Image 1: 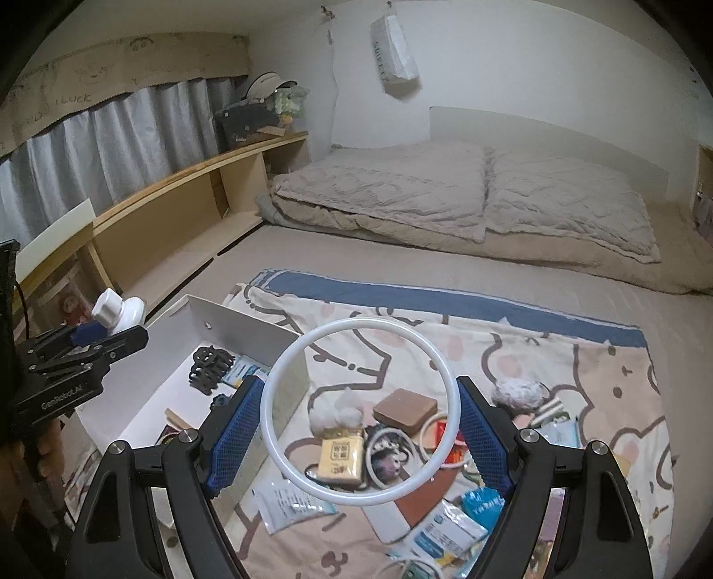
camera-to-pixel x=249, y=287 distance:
0.62 m
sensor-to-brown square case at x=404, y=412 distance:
0.34 m
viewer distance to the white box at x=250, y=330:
0.40 m
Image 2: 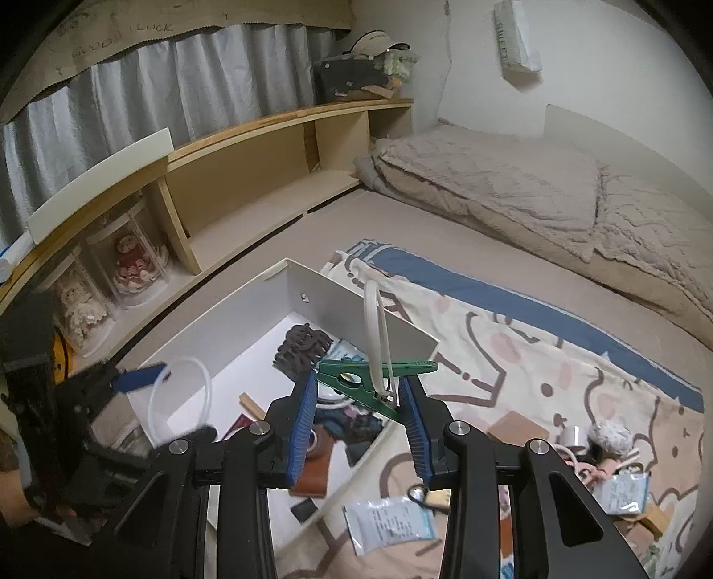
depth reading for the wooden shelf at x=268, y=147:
0.87 m
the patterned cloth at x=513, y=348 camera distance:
0.39 m
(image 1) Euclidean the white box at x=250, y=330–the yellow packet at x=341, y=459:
0.24 m
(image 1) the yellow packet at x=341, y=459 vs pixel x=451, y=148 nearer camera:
the yellow packet at x=341, y=459
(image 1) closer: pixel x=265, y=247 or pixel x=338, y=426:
pixel x=338, y=426
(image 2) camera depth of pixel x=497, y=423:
0.30 m
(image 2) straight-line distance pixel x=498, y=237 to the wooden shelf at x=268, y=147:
0.85 m
